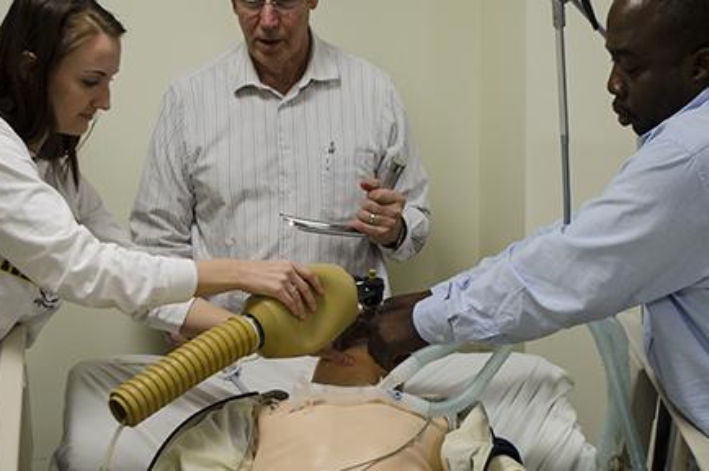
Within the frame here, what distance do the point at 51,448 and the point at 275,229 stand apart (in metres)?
0.77

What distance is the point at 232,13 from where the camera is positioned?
3.03 metres

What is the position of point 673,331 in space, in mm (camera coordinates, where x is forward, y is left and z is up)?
(1980, -510, -152)

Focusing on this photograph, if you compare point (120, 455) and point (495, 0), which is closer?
point (120, 455)

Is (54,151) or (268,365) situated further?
(268,365)

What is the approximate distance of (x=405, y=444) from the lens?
2.19 metres

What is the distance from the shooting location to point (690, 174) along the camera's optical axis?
183 centimetres

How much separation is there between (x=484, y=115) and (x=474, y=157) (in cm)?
11

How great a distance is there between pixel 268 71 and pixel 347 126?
210 mm

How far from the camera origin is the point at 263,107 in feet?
9.22

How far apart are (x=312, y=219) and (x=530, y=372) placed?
0.60 meters

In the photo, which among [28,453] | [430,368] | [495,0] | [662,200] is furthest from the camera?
[495,0]

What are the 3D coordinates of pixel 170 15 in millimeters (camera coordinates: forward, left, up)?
(3010, 430, 515)

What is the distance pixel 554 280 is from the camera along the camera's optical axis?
1.93 m

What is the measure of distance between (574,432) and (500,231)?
76cm

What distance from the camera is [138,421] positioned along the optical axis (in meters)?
1.74

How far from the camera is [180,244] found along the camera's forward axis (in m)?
2.81

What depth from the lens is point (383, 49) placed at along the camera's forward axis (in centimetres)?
316

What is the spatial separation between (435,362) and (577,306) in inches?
29.9

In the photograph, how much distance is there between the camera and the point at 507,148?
9.89 ft

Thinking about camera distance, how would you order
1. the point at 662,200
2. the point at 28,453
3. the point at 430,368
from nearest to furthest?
the point at 662,200
the point at 28,453
the point at 430,368

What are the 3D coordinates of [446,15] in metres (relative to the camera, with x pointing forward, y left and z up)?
(3.19, -0.23, 0.55)

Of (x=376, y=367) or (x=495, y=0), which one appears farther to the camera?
(x=495, y=0)
